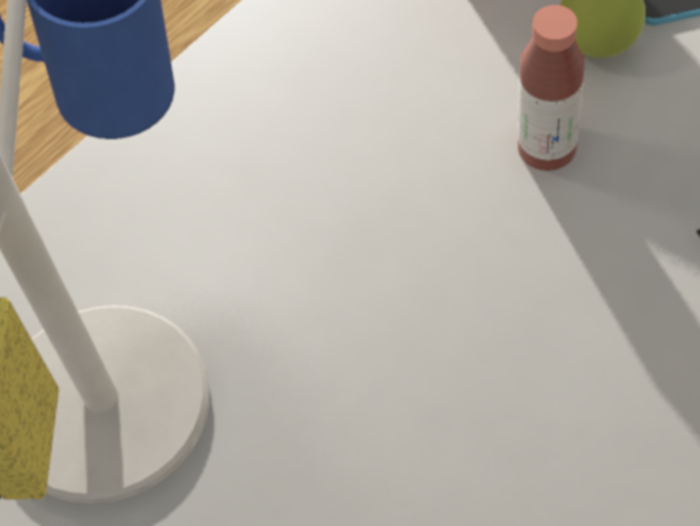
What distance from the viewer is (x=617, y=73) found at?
1.15 m

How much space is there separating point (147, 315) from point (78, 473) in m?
0.13

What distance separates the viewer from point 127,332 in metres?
1.05

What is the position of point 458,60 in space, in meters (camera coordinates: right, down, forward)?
(0.086, -0.161, 1.169)

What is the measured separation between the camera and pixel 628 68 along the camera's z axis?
1.15 m

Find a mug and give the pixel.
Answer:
[103, 58]

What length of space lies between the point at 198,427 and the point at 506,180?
29.9 centimetres

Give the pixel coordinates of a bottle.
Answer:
(550,90)

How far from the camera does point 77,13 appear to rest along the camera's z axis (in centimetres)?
93.6

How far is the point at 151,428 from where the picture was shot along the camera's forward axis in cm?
101.0

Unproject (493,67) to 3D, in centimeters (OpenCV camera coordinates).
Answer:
(11.4, -15.6, 116.3)

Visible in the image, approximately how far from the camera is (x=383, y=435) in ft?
3.31

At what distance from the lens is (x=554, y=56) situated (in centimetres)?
100.4

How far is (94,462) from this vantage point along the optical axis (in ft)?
3.28
